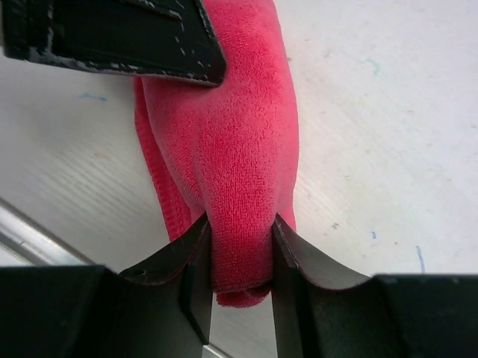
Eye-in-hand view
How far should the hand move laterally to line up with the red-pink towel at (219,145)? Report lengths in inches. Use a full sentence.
The arm's lateral step to align the jaws with the red-pink towel is 0.4 inches to the left.
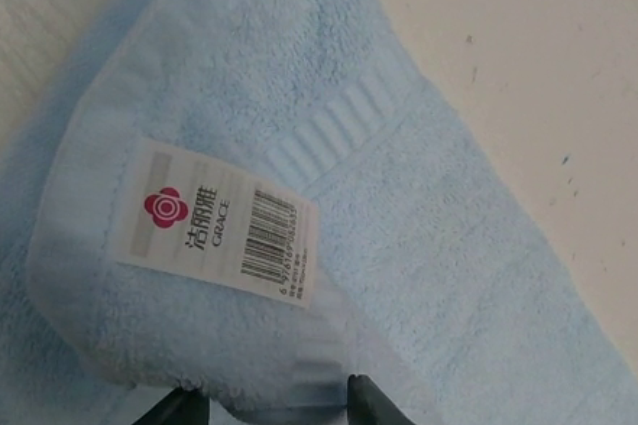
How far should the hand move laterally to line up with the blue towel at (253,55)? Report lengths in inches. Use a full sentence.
The arm's lateral step to align the jaws with the blue towel at (253,55) is 0.3 inches to the left.
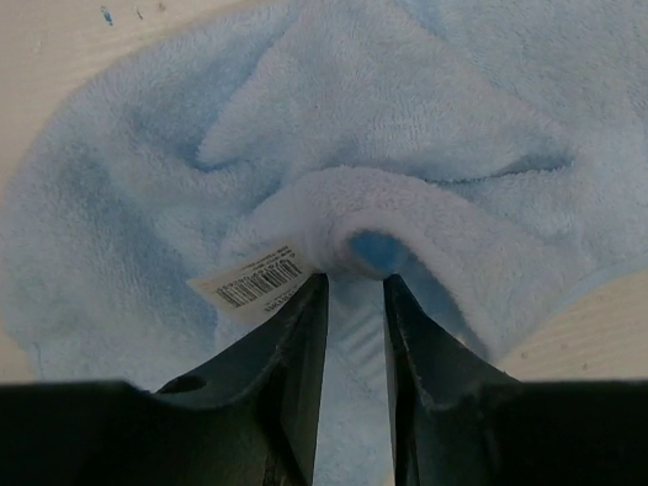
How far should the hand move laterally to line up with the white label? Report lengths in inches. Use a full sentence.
The arm's lateral step to align the jaws with the white label is 1.5 inches to the left.
